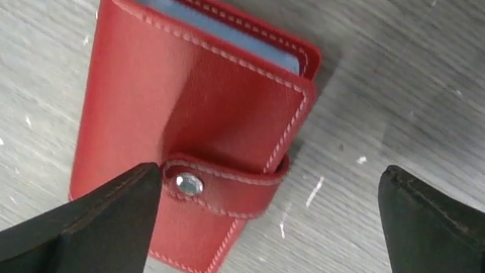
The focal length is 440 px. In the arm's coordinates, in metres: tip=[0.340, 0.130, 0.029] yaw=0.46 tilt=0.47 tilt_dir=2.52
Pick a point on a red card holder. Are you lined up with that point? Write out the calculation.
Red card holder: at (195, 107)
Going straight down, the gripper lands at: (265, 173)
Gap right in the picture: about -0.021 m
Gap up in the picture: about 0.025 m
Picture right, in the arm's axes = (cos(yaw), sin(yaw)) = (cos(0.46), sin(0.46)) = (0.896, 0.444)
Picture up, in the arm's axes = (-sin(yaw), cos(yaw)) = (-0.444, 0.896)
Move = gap right * picture right + gap up * picture up = -0.021 * (0.896, 0.444) + 0.025 * (-0.444, 0.896) = (-0.030, 0.013) m
New position = tip + move = (0.340, 0.130) + (-0.030, 0.013) = (0.310, 0.143) m
Length of the move = sqrt((-0.030)^2 + 0.013^2) = 0.033 m
Lined up (within 0.02 m)? 0.033 >= 0.02, so no
